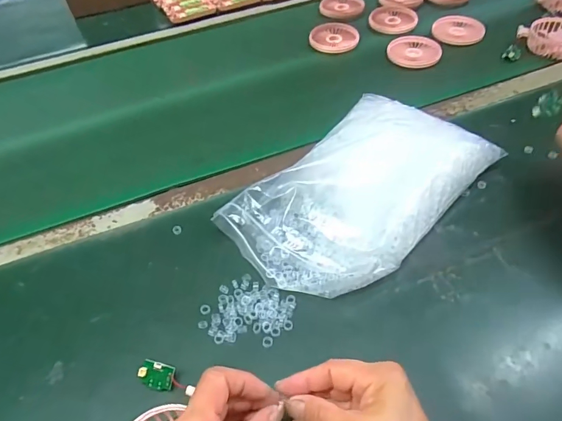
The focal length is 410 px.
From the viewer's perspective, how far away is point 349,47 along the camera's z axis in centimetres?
73.7

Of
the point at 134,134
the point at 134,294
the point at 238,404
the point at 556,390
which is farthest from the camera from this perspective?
the point at 134,134

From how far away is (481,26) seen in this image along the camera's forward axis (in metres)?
0.736

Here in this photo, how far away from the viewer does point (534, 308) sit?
15.61 inches

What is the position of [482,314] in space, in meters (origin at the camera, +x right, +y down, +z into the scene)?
(0.197, 0.101, 0.397)

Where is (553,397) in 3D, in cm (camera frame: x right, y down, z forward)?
(23.1, 15.8, 34.4)

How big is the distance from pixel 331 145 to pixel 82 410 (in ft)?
1.225

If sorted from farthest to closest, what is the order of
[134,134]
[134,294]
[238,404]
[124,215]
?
[134,134], [124,215], [134,294], [238,404]

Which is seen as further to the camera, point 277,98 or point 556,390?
point 277,98

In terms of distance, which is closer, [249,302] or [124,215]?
[249,302]

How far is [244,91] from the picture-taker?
642 millimetres

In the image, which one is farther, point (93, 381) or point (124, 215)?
point (124, 215)

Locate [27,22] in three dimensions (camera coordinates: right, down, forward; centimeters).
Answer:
(-62.1, -46.1, 99.7)

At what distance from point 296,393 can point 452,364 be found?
17.1 centimetres

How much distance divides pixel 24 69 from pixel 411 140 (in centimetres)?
74.7

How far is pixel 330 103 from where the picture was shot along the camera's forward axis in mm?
632

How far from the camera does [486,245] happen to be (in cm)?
45.1

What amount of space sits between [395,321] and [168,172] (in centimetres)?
34.6

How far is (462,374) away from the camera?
0.369 metres

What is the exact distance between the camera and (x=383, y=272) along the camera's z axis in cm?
41.6

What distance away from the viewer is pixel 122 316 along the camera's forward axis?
1.359ft

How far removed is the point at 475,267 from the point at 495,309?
5.1cm
